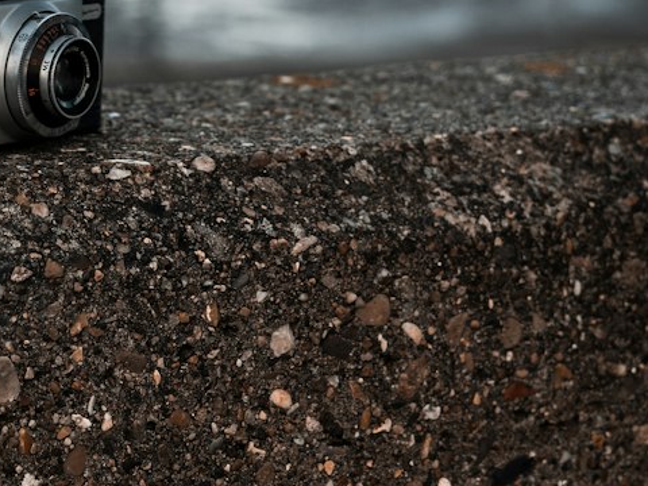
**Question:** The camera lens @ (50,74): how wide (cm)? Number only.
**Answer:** 5.5

